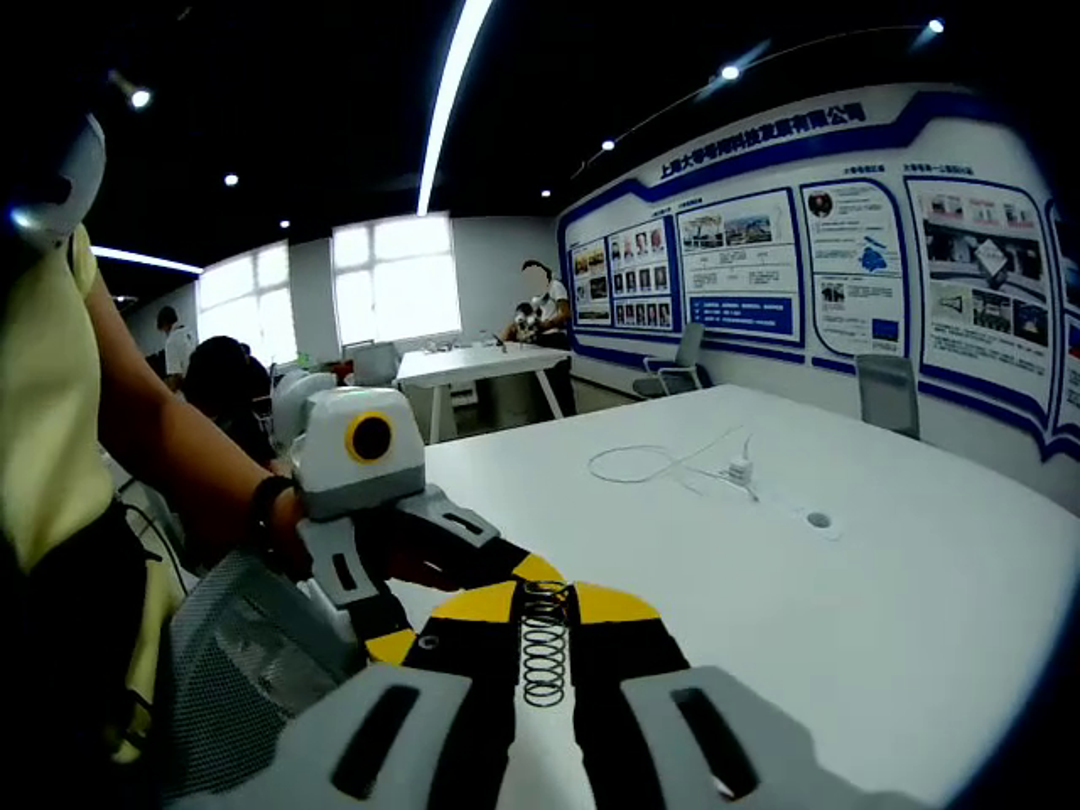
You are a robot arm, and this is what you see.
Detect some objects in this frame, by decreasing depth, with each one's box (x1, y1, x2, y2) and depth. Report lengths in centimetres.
1. blue white wall poster: [570, 240, 611, 326], 428.9 cm
2. blue white wall poster: [608, 218, 673, 331], 327.2 cm
3. gray mesh chair: [346, 343, 400, 388], 322.4 cm
4. gray mesh chair: [633, 322, 704, 398], 264.1 cm
5. white table: [397, 343, 570, 444], 217.6 cm
6. blue white wall poster: [677, 189, 802, 343], 214.8 cm

